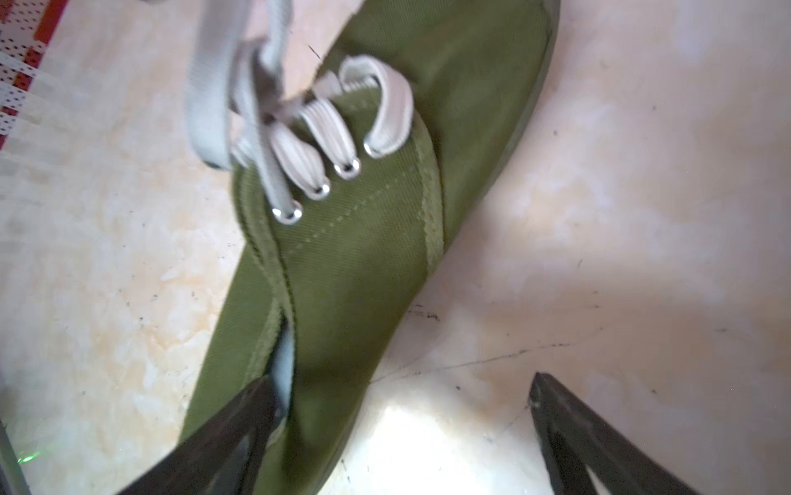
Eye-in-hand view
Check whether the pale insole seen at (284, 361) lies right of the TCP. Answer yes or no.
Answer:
no
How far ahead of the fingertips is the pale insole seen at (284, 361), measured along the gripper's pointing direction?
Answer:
Moving straight along its axis, the tool tip reaches the level of the pale insole seen at (284, 361) after 6 mm.
